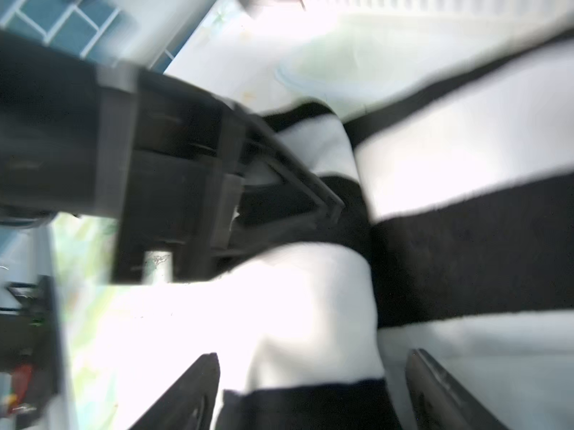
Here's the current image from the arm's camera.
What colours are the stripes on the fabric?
The stripes on the fabric are black and white.
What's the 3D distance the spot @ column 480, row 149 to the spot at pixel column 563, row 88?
4.9 centimeters
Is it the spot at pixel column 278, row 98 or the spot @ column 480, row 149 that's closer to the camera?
the spot @ column 480, row 149
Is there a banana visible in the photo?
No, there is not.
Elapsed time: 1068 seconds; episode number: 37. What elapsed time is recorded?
The recorded elapsed time is 1068 seconds.
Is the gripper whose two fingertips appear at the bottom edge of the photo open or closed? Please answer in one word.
Open
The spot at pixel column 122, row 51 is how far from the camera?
49.5 centimeters
